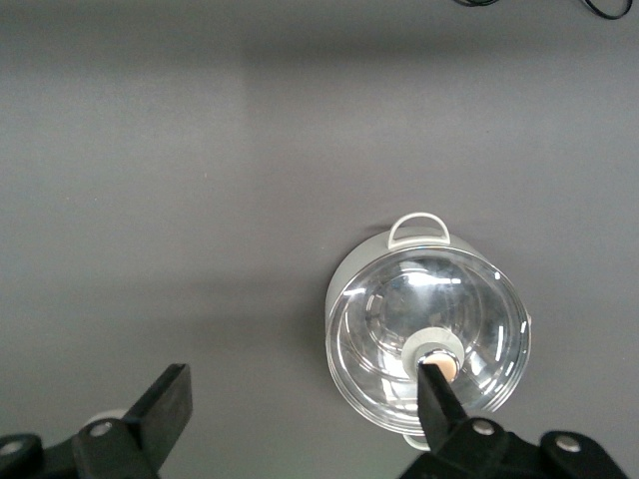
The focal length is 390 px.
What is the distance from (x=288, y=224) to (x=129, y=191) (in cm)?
23.9

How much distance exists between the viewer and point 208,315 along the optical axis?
1.962 feet

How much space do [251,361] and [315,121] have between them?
379 millimetres

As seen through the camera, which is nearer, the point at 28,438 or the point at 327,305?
the point at 28,438

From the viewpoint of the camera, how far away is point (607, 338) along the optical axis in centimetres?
58.3

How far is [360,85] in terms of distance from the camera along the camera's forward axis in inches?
20.81

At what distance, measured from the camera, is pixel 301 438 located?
0.632 metres

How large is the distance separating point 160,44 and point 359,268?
412 millimetres

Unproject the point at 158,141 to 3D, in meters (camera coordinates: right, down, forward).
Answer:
(-0.236, -0.143, 0.552)

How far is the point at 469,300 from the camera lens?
0.515m

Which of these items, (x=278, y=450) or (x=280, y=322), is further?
(x=278, y=450)

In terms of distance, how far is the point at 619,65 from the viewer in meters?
0.512

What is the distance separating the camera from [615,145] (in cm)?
53.0

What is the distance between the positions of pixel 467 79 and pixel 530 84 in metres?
0.086

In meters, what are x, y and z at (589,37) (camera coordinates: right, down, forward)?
(0.354, -0.270, 0.507)

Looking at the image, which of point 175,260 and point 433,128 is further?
point 175,260

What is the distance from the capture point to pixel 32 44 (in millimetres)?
534

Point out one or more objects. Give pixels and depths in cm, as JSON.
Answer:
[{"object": "grey pot", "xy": [427, 335], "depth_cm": 41.8}]
